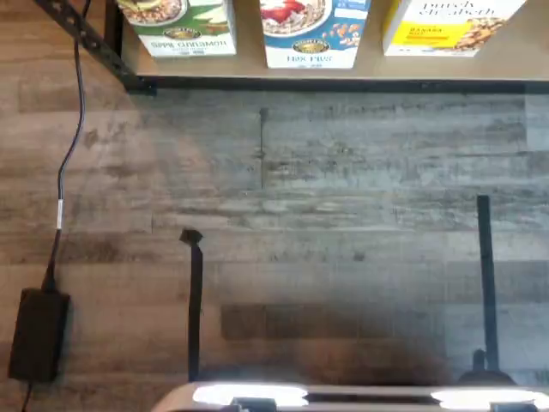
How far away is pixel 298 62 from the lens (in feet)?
2.401

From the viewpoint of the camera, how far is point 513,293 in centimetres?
80.9

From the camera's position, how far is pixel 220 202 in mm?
835

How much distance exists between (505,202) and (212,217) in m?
0.466

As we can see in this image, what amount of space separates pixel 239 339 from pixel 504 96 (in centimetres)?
57.3

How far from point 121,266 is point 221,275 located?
0.163 meters

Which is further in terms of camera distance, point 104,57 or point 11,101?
point 11,101

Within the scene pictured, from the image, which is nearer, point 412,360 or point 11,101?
point 412,360

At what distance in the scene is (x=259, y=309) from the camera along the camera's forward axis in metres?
0.824

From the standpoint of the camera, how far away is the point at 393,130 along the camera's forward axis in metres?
0.832

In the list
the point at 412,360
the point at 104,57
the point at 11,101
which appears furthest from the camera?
the point at 11,101

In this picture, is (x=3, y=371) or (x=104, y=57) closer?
(x=104, y=57)

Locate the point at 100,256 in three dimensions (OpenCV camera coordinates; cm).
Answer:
(-29.3, 6.6, 84.0)

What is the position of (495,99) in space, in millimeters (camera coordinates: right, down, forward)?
(341, -186, 833)

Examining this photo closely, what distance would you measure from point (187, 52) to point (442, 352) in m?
0.593

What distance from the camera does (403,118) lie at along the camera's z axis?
83.3 cm

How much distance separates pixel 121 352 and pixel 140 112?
1.269ft

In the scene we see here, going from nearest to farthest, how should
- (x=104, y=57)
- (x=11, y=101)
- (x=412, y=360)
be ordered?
(x=104, y=57)
(x=412, y=360)
(x=11, y=101)

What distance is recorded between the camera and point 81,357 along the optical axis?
32.79 inches

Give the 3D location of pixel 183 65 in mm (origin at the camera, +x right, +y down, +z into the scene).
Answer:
(-146, -221, 767)

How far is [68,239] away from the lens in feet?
2.772

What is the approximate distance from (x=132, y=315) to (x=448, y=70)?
0.613 meters

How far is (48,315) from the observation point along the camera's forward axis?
82.3 centimetres
